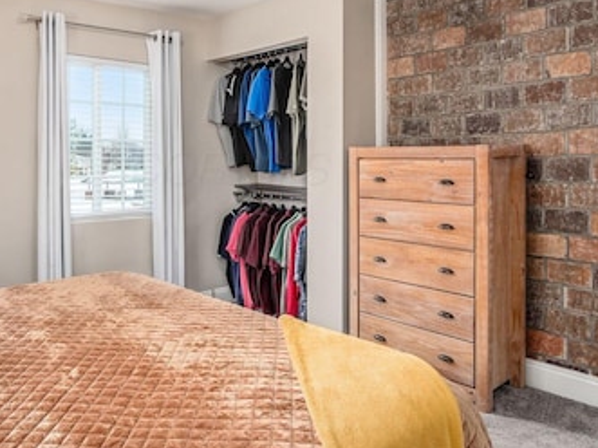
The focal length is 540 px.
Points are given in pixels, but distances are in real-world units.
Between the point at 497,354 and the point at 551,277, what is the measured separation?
0.52 metres

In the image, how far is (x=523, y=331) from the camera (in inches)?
126

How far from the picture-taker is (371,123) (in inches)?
144

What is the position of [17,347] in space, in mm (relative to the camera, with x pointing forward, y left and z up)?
(1632, 894, -391)

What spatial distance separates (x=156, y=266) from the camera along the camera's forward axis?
4.01 meters

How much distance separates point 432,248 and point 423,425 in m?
1.71

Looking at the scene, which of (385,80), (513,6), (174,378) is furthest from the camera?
(385,80)

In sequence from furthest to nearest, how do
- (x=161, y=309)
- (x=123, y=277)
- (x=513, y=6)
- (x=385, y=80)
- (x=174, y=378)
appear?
(x=385, y=80) → (x=513, y=6) → (x=123, y=277) → (x=161, y=309) → (x=174, y=378)

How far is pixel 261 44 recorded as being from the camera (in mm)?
3876

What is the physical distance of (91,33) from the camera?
355 centimetres

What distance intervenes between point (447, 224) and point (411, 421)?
5.61ft

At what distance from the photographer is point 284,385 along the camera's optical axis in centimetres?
148

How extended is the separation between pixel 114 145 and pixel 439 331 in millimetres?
2486

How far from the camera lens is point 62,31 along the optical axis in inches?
130

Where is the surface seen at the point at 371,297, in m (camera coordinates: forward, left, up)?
(3.28, -0.39, -0.41)

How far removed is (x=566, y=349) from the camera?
3.12 m

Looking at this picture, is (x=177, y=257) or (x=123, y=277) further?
(x=177, y=257)

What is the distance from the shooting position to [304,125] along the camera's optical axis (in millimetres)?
3835

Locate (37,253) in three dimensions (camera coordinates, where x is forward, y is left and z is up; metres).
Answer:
(3.41, 1.76, -0.20)

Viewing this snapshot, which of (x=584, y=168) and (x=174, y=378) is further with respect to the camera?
(x=584, y=168)

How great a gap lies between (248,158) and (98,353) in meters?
2.81

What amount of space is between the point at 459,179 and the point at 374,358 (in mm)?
1525

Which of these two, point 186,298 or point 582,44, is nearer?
point 186,298
